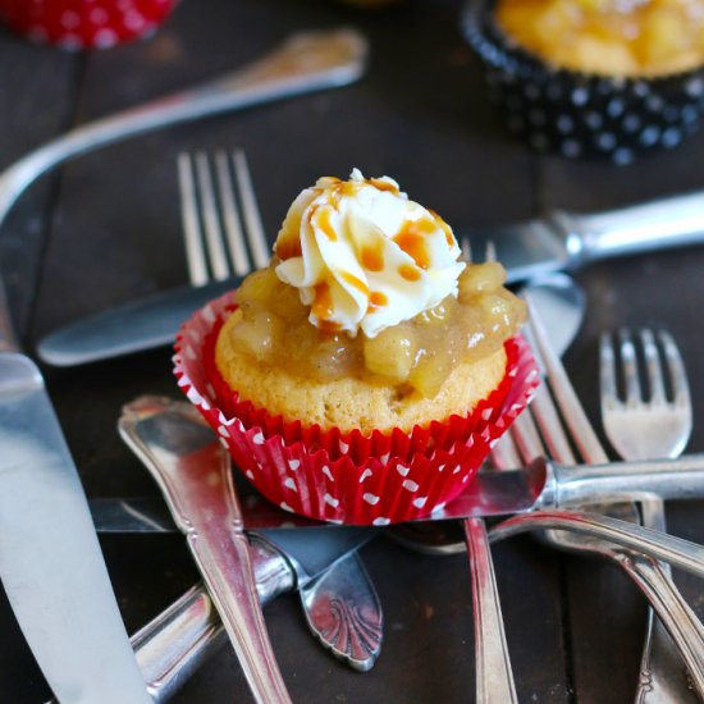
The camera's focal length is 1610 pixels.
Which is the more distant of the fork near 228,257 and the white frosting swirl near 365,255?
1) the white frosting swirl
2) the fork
2
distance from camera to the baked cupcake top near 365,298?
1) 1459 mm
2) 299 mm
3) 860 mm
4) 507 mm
2
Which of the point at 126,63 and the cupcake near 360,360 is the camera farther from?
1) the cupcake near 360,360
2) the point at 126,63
2
